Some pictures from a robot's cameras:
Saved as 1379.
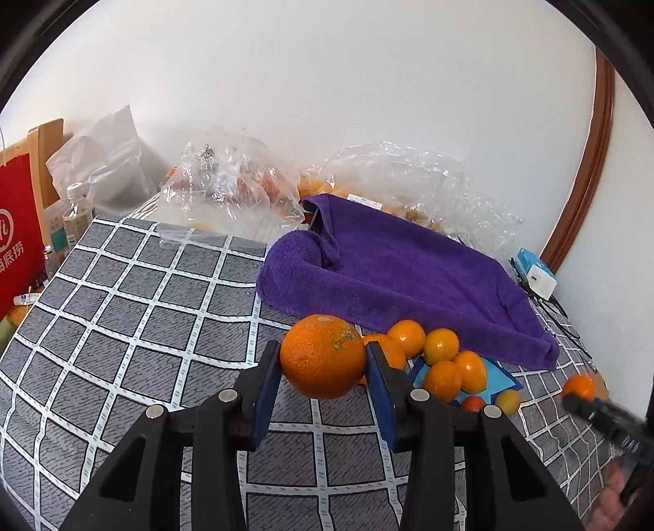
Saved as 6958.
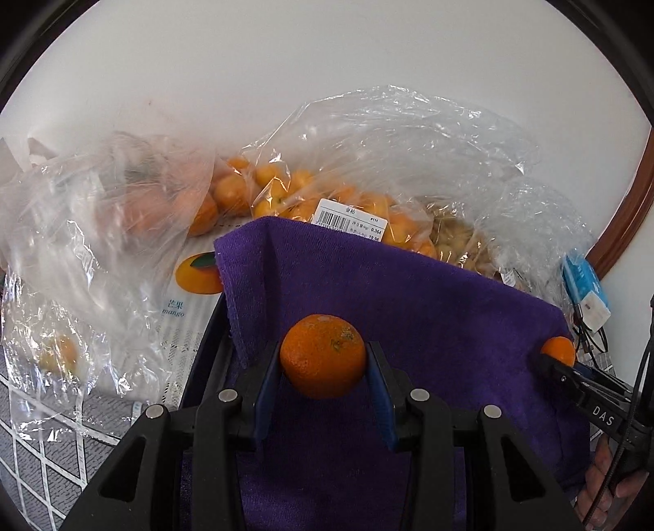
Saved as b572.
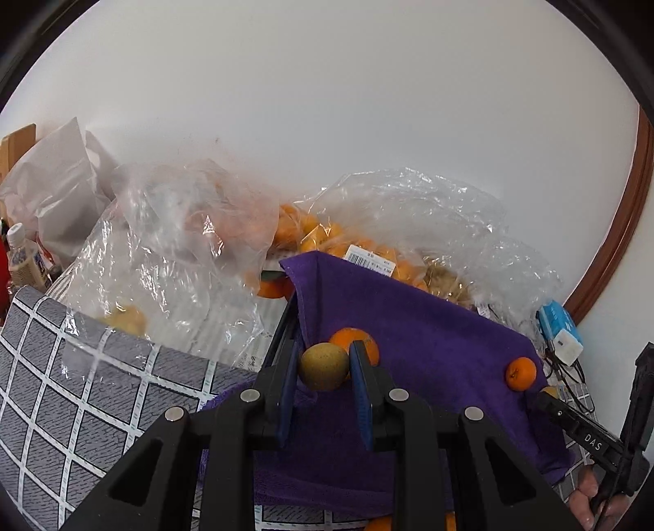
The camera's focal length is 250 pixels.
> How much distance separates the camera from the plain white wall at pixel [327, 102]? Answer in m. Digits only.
0.27
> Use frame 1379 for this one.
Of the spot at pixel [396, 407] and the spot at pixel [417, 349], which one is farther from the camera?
spot at pixel [417, 349]
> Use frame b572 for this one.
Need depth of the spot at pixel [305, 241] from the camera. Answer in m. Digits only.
0.28
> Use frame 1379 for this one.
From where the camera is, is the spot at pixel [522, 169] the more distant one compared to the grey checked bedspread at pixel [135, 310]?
yes
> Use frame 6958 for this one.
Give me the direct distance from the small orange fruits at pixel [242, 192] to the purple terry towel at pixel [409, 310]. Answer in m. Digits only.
0.17
